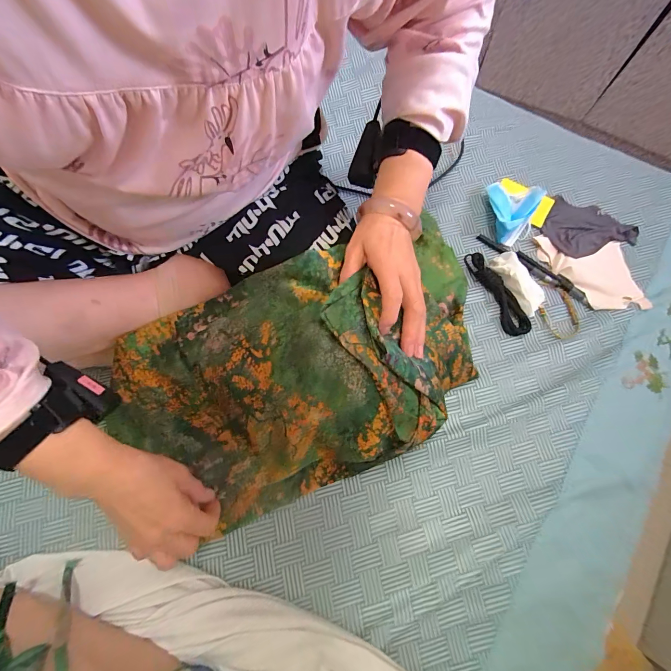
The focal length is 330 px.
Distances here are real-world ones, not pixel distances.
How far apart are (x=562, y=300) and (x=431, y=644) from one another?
1.574 ft

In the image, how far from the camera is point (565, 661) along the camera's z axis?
371 mm

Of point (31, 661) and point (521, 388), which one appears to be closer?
point (31, 661)

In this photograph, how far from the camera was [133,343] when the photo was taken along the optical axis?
0.408 metres

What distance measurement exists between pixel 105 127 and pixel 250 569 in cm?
45.5

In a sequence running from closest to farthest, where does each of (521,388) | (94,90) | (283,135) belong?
1. (94,90)
2. (283,135)
3. (521,388)

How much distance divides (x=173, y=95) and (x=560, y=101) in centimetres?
122.2

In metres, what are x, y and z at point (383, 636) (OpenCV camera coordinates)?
(0.055, 0.339, 0.375)

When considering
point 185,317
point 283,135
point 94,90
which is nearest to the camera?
point 94,90

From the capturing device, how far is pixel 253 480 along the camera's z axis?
0.406 metres

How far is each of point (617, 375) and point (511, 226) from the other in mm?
262

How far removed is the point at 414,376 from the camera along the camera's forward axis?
328 millimetres

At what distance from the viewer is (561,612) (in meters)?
0.397

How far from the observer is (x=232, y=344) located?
1.196ft

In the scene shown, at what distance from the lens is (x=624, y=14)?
0.815 m

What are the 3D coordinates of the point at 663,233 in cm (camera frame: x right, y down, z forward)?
(51.0, -15.8, 51.7)

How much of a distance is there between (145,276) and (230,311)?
0.130 meters

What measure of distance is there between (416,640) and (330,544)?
137 mm

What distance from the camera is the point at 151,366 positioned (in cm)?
40.2

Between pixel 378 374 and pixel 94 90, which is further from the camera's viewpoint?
pixel 378 374

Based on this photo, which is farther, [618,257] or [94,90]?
[618,257]

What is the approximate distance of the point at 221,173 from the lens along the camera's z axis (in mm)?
305

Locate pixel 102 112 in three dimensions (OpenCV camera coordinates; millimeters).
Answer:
(-160, -152, 228)
